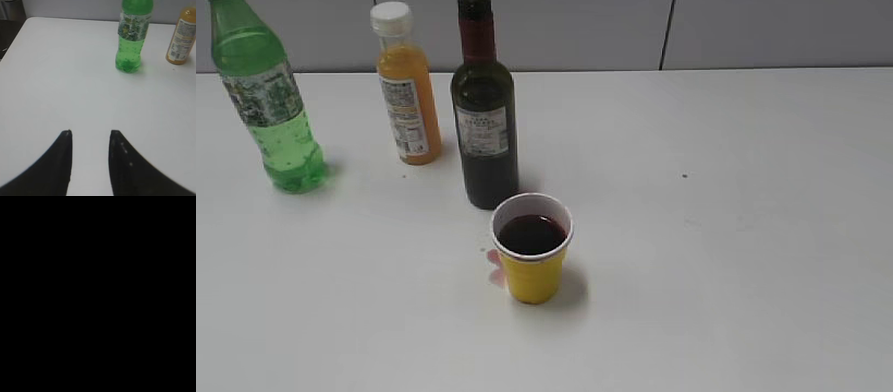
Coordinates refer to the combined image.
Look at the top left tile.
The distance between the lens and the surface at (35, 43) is 546 mm.
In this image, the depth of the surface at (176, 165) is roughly 345 mm.
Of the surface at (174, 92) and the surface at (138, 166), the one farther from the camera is the surface at (174, 92).
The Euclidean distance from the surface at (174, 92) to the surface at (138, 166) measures 402 mm.
